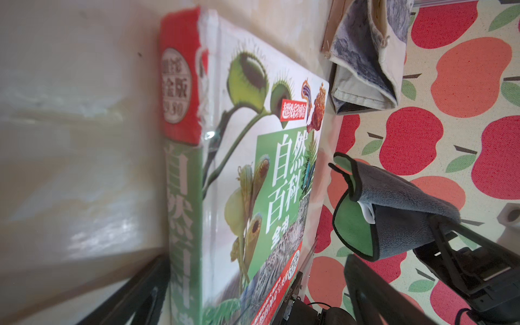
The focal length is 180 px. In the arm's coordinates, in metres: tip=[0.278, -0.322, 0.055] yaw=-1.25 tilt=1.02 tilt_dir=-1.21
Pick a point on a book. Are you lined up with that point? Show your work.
Book: at (244, 102)
Spot straight below the gripper: (237, 250)
Error right in the picture ≈ 0.009 m
Error up in the picture ≈ 0.074 m
Picture right, in the arm's axes = (cos(yaw), sin(yaw)) = (cos(-1.25), sin(-1.25)) = (0.315, -0.949)
Picture up, in the arm's axes = (-sin(yaw), cos(yaw)) = (0.949, 0.315)
Move = error right × picture right + error up × picture up = 0.009 × (0.315, -0.949) + 0.074 × (0.949, 0.315) = (0.073, 0.015) m
Target = tip + move = (0.278, -0.322) + (0.073, 0.015) = (0.351, -0.307) m
Distance to move = √(0.073² + 0.015²) = 0.075 m
Lined up (within 0.02 m)? 0.075 ≥ 0.02, so no
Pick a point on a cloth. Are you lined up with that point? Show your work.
Cloth: at (367, 52)
Spot straight below the gripper: (237, 250)
Error right in the picture ≈ 0.280 m
Error up in the picture ≈ 0.107 m
Picture right, in the arm's axes = (cos(yaw), sin(yaw)) = (cos(-1.25), sin(-1.25)) = (0.315, -0.949)
Picture up, in the arm's axes = (-sin(yaw), cos(yaw)) = (0.949, 0.315)
Move = error right × picture right + error up × picture up = 0.280 × (0.315, -0.949) + 0.107 × (0.949, 0.315) = (0.190, -0.232) m
Target = tip + move = (0.278, -0.322) + (0.190, -0.232) = (0.468, -0.554) m
Distance to move = √(0.190² + (-0.232)²) = 0.300 m
Lined up (within 0.02 m)? 0.300 ≥ 0.02, so no
